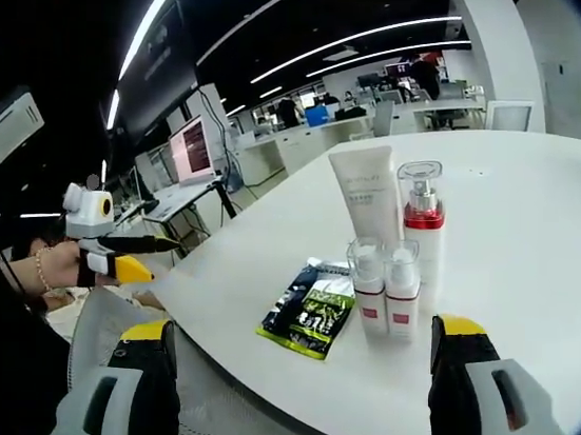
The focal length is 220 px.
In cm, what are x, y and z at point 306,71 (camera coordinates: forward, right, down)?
(516.6, 37.9, -402.9)

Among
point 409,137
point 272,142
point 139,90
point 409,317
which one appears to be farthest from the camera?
point 272,142

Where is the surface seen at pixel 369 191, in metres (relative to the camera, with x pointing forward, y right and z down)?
(0.194, 0.072, -0.024)

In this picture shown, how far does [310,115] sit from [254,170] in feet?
5.044

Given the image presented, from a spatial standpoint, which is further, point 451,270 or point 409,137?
point 409,137

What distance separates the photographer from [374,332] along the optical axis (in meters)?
0.207

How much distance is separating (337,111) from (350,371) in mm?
2995

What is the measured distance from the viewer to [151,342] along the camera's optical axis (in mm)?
72

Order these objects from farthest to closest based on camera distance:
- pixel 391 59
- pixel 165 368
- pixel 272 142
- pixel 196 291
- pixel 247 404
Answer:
pixel 391 59 → pixel 272 142 → pixel 196 291 → pixel 247 404 → pixel 165 368

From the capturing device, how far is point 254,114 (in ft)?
17.665

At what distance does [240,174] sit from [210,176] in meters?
3.294

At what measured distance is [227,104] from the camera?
203.53 inches

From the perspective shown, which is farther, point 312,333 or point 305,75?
point 305,75

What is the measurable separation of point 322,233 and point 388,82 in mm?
5275

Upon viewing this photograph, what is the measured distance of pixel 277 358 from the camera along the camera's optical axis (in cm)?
23.3

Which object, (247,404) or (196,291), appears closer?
(247,404)

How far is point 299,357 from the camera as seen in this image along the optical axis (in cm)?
22.5

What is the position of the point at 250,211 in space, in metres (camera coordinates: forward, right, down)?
(0.736, -0.133, -0.021)

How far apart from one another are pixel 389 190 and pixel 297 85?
6.255 metres

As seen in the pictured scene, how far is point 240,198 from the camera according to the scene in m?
3.695

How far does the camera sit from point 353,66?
499.2cm

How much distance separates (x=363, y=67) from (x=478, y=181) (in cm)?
624.7

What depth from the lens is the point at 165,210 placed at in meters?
0.698
